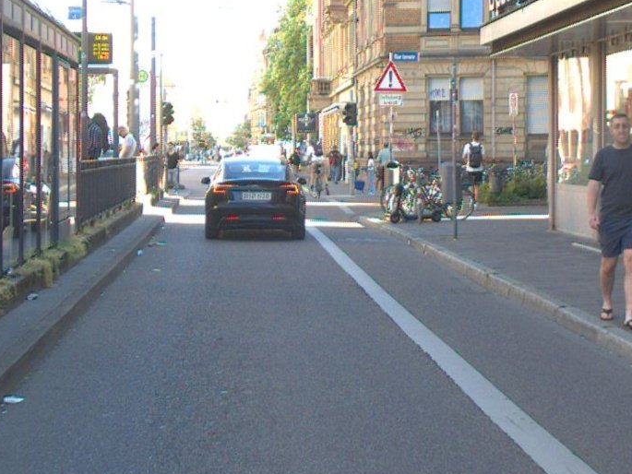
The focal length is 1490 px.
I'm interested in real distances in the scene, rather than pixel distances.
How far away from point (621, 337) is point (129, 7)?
2543 centimetres

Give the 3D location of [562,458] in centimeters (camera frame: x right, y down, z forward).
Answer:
(127, 109, 781)

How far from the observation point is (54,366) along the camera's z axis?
10.9 m

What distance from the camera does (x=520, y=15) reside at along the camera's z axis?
23315mm

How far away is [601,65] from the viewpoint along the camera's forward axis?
23.0 m

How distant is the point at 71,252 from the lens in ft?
57.2

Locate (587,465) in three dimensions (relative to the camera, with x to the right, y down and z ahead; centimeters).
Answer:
(138, 110, 770)

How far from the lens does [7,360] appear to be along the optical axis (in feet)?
33.1

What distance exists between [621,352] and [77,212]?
8.84 m

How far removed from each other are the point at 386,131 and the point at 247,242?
29.1m

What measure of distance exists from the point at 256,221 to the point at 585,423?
57.6 ft

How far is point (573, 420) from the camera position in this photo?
9.11 m

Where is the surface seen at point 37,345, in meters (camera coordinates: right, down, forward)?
(-2.05, 0.76, 10.92)

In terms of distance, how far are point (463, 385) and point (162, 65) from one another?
3964 centimetres

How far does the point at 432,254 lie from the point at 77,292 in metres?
9.85

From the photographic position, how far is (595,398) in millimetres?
9873

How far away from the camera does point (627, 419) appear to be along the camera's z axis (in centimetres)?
906

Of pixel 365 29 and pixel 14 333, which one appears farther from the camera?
pixel 365 29

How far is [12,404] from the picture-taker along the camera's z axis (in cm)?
916
